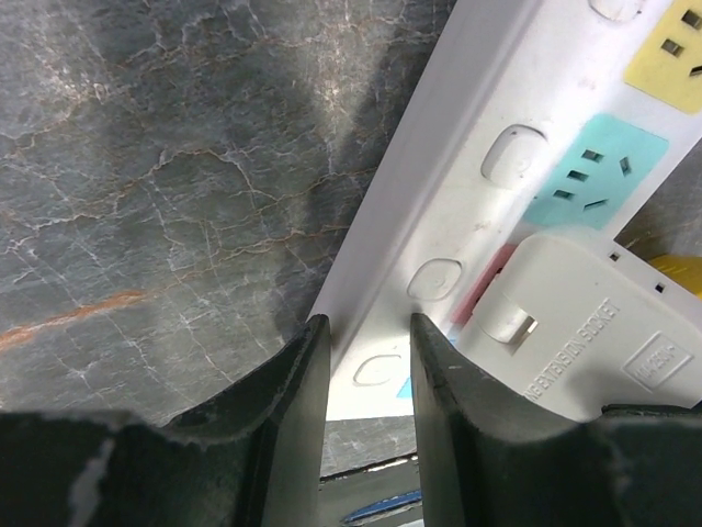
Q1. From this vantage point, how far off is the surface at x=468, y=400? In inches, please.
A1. 3.2 in.

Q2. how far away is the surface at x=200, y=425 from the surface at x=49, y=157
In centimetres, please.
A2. 8.0 cm.

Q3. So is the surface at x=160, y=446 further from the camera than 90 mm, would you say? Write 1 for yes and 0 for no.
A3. 0

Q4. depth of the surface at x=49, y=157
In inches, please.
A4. 4.4 in.

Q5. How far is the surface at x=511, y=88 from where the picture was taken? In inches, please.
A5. 4.0 in.

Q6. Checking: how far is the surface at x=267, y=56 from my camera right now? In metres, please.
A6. 0.111 m.

